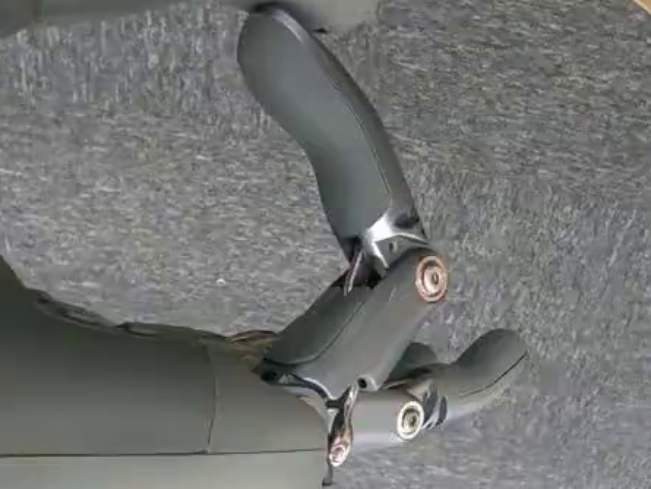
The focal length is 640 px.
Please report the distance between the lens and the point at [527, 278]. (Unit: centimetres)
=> 90.2 cm from the camera.
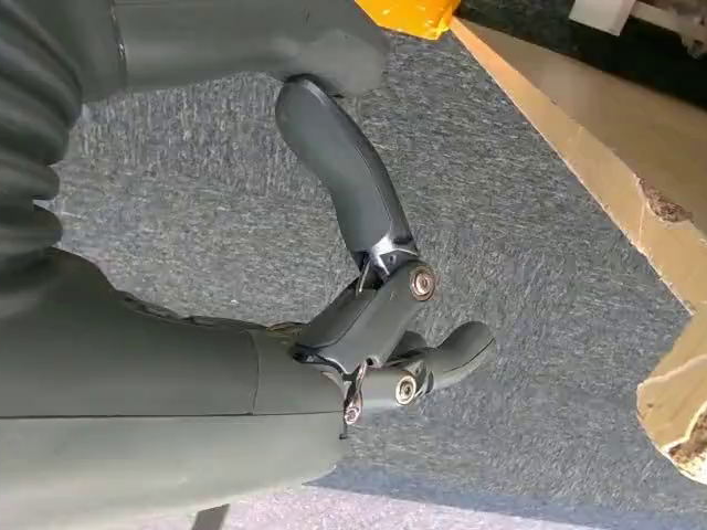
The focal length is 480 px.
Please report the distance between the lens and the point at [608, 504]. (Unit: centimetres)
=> 123.4 cm from the camera.
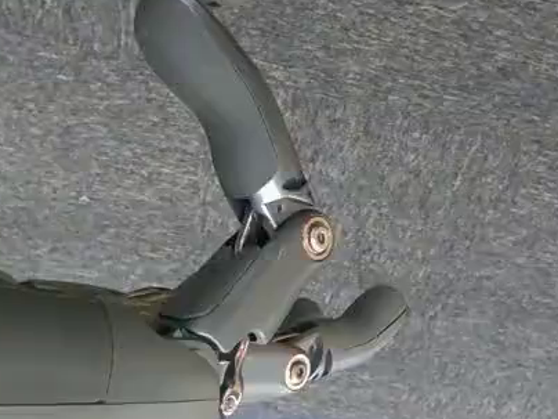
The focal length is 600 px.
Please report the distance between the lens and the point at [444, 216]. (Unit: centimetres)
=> 94.4 cm from the camera.
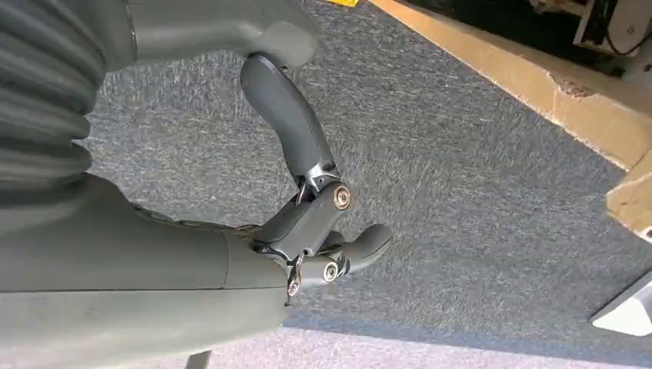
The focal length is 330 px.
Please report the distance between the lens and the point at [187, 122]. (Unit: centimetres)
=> 81.0 cm from the camera.
